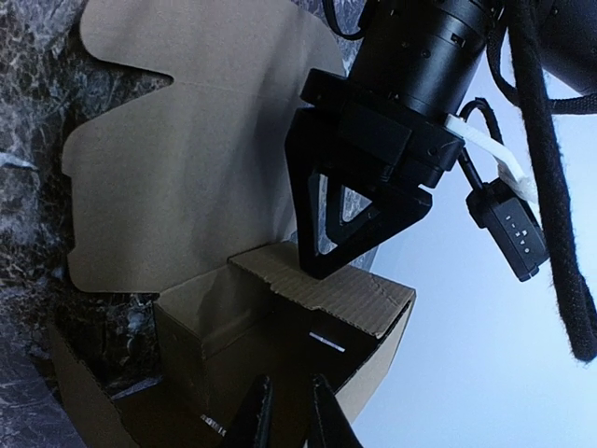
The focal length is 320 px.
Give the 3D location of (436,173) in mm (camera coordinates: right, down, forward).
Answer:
(59, -21, 118)

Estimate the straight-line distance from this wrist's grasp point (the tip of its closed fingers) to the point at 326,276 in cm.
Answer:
8.3

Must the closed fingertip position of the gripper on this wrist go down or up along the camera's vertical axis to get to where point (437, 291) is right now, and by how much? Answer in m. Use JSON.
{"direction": "down", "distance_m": 0.066}

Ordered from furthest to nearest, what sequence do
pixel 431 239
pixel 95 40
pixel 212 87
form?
pixel 431 239 → pixel 212 87 → pixel 95 40

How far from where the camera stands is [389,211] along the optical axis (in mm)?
128

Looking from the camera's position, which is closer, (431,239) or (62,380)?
(62,380)

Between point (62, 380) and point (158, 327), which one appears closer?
point (62, 380)

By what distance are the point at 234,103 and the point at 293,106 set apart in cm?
5.5

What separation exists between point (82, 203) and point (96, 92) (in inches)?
1.59

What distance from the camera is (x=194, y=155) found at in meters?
0.142

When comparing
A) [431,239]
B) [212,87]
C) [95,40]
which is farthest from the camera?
[431,239]

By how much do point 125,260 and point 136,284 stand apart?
15mm

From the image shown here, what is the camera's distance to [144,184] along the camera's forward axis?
0.124 meters

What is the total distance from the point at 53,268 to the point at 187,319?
0.268 feet

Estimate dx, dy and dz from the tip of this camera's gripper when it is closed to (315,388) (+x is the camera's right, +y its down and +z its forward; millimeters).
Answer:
(7, -7, -15)

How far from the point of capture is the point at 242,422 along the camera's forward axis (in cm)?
6.5

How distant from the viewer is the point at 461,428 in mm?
459

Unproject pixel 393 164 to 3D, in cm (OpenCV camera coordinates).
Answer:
(3.8, -2.2, 11.1)

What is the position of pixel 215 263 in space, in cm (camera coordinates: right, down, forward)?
(-4.3, 2.2, 18.0)

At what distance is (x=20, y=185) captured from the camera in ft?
0.256

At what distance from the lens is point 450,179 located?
52.4 cm

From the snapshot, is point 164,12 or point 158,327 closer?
point 164,12

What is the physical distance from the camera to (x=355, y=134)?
0.113m

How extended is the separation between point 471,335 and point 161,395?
1.709 ft

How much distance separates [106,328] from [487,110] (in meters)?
0.216

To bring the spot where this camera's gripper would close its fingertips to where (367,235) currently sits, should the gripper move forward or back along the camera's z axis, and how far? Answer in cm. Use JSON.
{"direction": "forward", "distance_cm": 4.9}

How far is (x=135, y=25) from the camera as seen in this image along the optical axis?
9.3 cm
